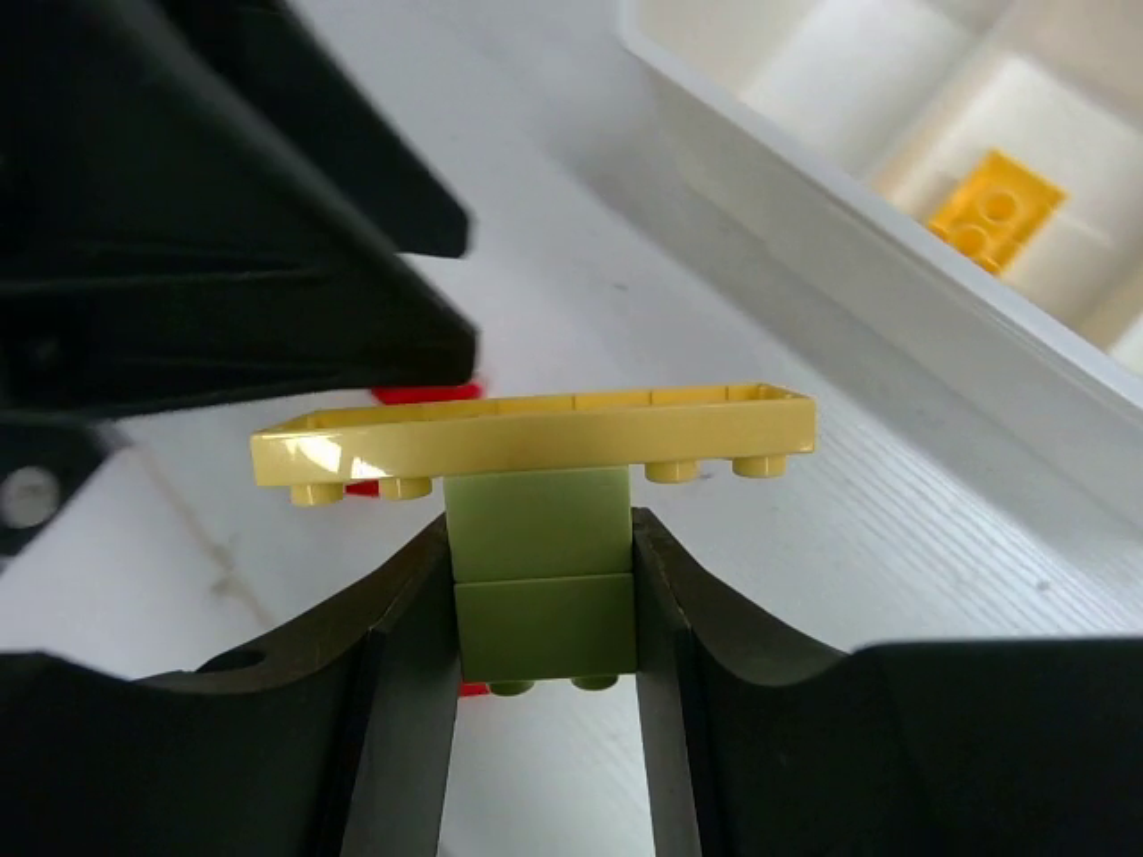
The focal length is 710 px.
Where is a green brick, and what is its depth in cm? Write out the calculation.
Location: (533, 525)
Opposite edges: (448, 530), (630, 519)
Size in pixels = √((630 − 448)² + (530 − 519)²) = 182 px
Actual size ≈ 3.1 cm
Depth = focal length × actual size ÷ size in pixels = 710 × 3.1 ÷ 182 = 12.1 cm
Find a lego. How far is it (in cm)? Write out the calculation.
Location: (1002, 204)
Opposite edges: (963, 182), (1029, 239)
Size in pixels = √((1029 − 963)² + (239 − 182)²) = 87 px
Actual size ≈ 3.1 cm
Depth = focal length × actual size ÷ size in pixels = 710 × 3.1 ÷ 87 = 25.3 cm
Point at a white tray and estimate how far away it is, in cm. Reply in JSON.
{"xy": [827, 120], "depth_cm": 29.0}
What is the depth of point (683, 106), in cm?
22.2
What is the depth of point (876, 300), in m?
0.245
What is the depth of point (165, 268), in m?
0.114
